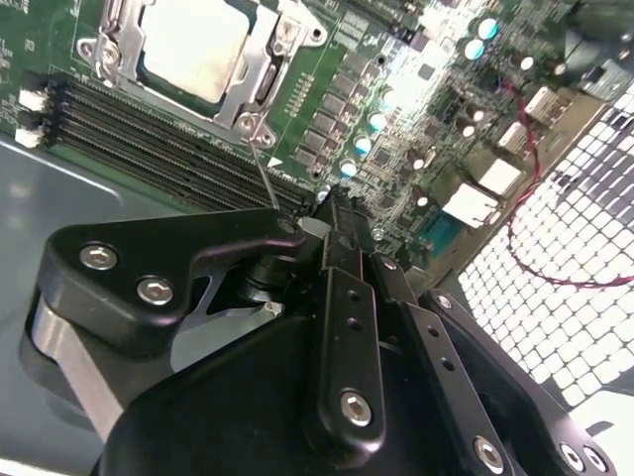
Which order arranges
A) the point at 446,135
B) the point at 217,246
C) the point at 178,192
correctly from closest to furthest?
1. the point at 217,246
2. the point at 446,135
3. the point at 178,192

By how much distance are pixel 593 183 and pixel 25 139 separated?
25.3cm

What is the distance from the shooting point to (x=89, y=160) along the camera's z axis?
213 mm

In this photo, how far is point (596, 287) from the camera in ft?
0.42

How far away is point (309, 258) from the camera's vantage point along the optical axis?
0.11m

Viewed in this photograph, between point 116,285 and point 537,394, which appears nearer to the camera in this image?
point 116,285

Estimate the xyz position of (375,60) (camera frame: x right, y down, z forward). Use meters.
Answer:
(0.029, -0.082, 0.184)

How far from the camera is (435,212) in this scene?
8.82 inches

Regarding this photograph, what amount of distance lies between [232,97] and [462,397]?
0.537ft

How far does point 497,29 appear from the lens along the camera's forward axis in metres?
0.17

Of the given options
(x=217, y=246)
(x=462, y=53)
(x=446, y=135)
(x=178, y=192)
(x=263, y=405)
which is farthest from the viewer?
(x=178, y=192)

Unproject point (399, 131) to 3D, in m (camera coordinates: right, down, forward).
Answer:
(0.043, -0.054, 0.201)

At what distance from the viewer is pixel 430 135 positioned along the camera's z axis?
20.1cm

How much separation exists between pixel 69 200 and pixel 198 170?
70 millimetres

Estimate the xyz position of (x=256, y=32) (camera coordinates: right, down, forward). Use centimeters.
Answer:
(-2.6, -9.0, 17.3)

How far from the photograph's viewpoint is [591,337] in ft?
0.41

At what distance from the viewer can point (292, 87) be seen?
7.52 inches

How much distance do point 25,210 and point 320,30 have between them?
183 millimetres

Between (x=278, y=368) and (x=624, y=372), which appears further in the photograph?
(x=624, y=372)

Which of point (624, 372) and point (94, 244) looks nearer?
point (94, 244)

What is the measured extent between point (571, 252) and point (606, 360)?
0.04 metres

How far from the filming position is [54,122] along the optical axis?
19.5 centimetres

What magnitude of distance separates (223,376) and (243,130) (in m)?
0.15
